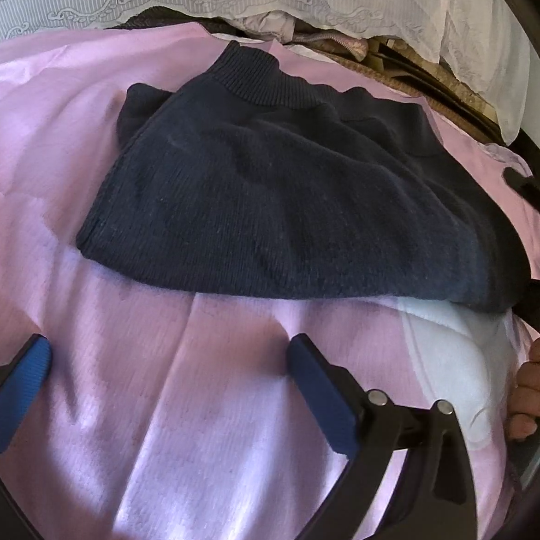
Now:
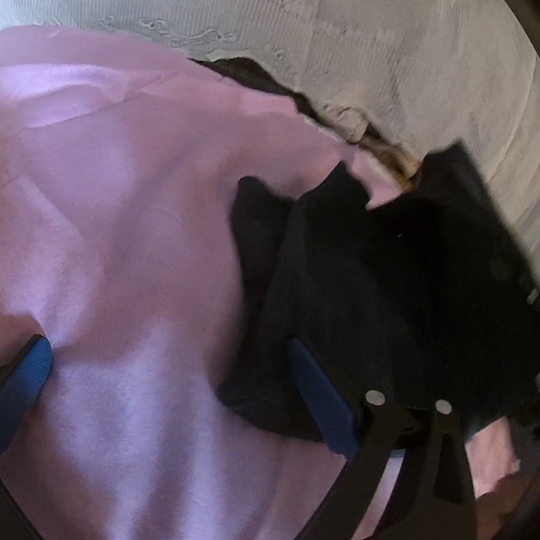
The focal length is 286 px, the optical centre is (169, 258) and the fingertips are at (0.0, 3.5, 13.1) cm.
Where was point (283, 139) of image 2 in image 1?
[184, 57]
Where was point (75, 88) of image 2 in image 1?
out of view
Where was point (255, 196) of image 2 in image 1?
[141, 99]
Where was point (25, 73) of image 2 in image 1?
out of view
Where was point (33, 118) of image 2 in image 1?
out of view
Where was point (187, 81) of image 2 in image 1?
[86, 45]
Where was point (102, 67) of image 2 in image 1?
[10, 62]
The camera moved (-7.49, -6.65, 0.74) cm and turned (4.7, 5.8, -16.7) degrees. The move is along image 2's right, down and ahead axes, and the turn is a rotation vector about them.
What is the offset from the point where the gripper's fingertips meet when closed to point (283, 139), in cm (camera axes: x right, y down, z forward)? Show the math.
Same point in image 1: (184, 57)
Lens distortion: large, but it mostly cancels out here
Without the rotation = (184, 57) rotated by (-4.7, -5.8, 16.7) degrees = (206, 99)
Parallax in x = 206 - 283 = -77 px
Pixels from centre = 206 - 169 = 37 px
Depth = (focal length * move right - pixels from centre * move ahead) / parallax = (286 * (-7.49) - 37 * 0.74) / (-77) = (-2142.14 - 27.38) / (-77) = -2169.52 / (-77) = 28.2 cm
Right of the camera ≈ 12.7 cm
Down from the camera ≈ -13.3 cm
Offset = (right, down, depth) - fingertips = (12.7, -13.3, 28.2) - (0.0, 3.5, 13.1) = (12.7, -16.8, 15.1) cm
Between the fingers? no
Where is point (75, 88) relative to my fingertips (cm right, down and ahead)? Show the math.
Same point in image 1: out of view, so can't triangulate
Estimated depth ≈ 21.2 cm
Right of the camera ≈ -8.4 cm
Down from the camera ≈ -15.2 cm
Offset = (right, down, depth) - fingertips = (-8.4, -15.2, 21.2) - (0.0, 3.5, 13.1) = (-8.4, -18.7, 8.1) cm
Between the fingers? no
